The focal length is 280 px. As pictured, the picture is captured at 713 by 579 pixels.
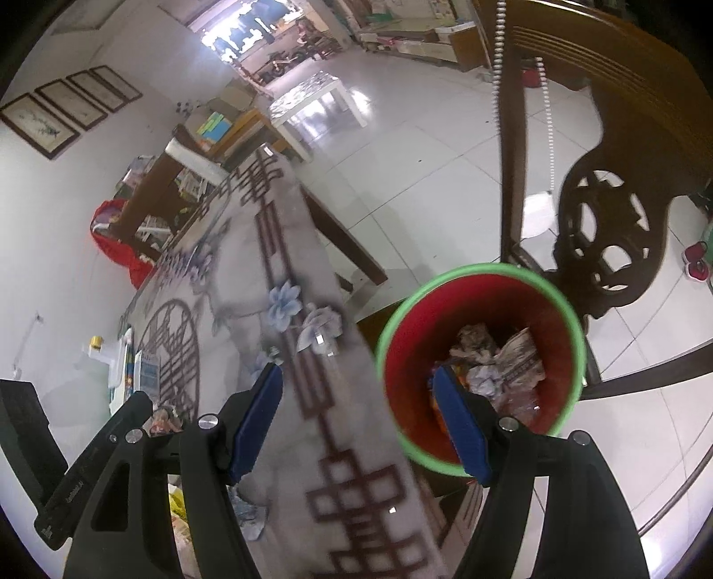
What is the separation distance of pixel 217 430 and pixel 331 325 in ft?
0.72

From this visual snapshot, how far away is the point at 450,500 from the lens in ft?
1.25

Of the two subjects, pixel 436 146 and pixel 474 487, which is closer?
pixel 474 487

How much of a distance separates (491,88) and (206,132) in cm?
199.0

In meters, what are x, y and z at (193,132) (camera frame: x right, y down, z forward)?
(-1.404, -1.442, 1.704)

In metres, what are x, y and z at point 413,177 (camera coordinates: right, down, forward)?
(0.295, -0.643, 1.308)

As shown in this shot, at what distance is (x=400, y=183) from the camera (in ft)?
4.37

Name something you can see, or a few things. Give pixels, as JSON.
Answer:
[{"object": "carved wooden chair", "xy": [611, 231]}]

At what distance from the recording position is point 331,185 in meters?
1.60

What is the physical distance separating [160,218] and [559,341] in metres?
0.97

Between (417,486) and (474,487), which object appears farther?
(474,487)

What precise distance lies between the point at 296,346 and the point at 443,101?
6.401ft

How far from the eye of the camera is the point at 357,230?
1.35 meters

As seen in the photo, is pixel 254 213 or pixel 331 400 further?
pixel 254 213

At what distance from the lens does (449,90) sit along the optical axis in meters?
1.48

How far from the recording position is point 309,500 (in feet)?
0.71

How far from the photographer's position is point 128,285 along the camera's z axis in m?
0.93

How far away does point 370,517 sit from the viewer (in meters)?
0.18
